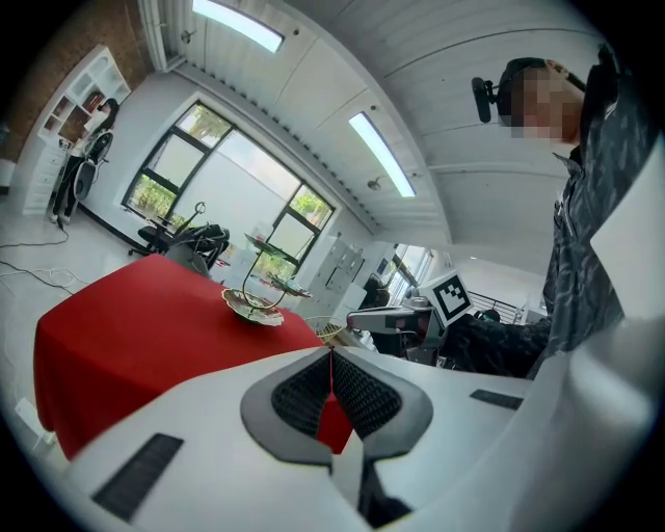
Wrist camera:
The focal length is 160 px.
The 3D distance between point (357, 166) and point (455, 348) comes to 2.90 m.
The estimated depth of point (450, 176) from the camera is 1.56 m.
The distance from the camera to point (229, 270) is 2.12 m.
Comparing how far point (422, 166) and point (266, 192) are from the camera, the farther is point (266, 192).
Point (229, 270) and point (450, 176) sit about 3.35 m from each other.
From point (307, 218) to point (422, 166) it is 2.40 m.
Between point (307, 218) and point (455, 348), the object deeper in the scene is point (307, 218).
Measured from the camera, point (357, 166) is 2.39 m away.
